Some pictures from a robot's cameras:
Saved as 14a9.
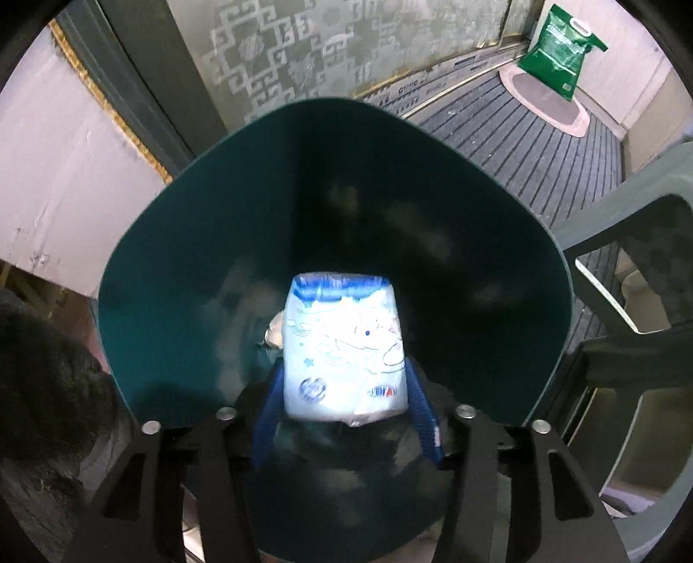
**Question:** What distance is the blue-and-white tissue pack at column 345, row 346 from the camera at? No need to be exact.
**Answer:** 112 mm

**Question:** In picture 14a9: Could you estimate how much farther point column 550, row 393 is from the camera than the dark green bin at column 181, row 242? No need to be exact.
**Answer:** 175 mm

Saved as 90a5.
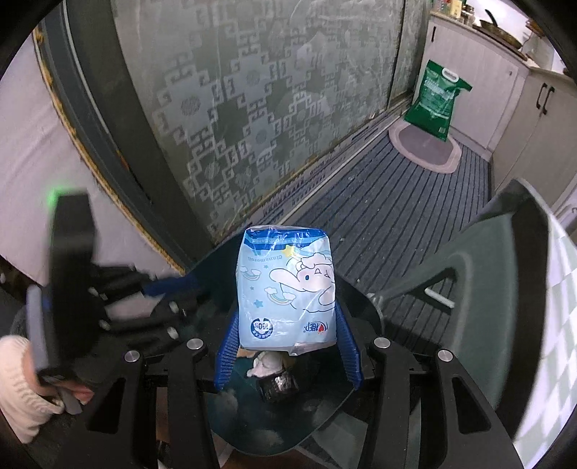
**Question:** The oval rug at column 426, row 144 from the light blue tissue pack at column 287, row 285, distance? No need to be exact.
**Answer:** 1128 mm

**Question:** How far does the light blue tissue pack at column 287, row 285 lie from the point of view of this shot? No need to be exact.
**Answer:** 113 mm

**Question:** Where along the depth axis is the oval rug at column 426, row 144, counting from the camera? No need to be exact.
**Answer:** 856 mm

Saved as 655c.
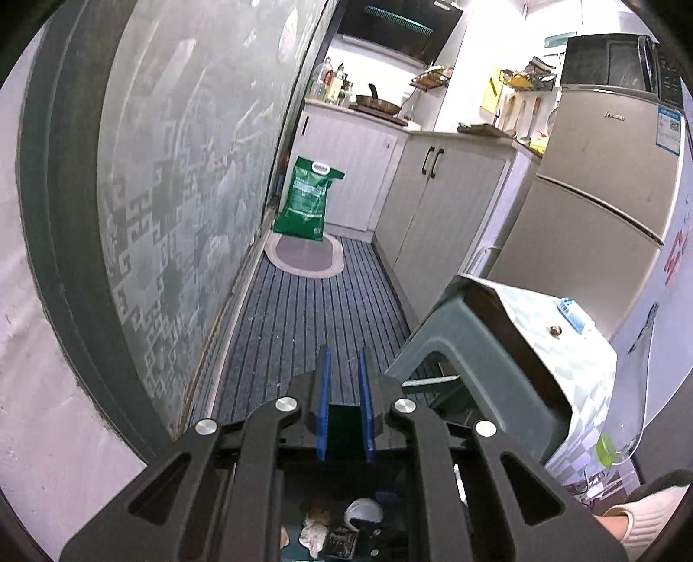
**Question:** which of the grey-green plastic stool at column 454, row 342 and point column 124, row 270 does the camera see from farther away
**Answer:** the grey-green plastic stool at column 454, row 342

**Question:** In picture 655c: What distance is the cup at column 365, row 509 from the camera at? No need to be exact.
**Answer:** 247 mm

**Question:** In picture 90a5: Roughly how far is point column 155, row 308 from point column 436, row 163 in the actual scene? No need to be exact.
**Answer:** 1075 mm

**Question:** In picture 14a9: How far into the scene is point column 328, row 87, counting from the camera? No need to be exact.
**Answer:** 292 mm

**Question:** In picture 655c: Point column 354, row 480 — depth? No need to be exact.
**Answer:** 398 mm

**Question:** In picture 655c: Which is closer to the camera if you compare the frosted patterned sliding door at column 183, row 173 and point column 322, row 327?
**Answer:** the frosted patterned sliding door at column 183, row 173

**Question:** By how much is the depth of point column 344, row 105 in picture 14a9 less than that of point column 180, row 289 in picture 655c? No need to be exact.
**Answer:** 146 mm

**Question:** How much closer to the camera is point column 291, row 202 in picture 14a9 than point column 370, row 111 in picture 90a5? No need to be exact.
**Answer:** 433 mm

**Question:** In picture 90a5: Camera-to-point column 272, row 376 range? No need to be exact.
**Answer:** 398 mm

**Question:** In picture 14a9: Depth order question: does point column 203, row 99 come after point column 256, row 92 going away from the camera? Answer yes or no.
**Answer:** no

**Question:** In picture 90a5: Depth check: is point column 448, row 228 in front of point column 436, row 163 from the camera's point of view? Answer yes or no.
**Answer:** yes

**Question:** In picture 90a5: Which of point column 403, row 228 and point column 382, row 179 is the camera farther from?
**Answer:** point column 382, row 179

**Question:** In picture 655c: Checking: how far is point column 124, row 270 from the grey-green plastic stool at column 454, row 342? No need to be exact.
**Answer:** 356 mm

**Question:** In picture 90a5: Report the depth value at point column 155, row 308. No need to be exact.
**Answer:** 148 mm

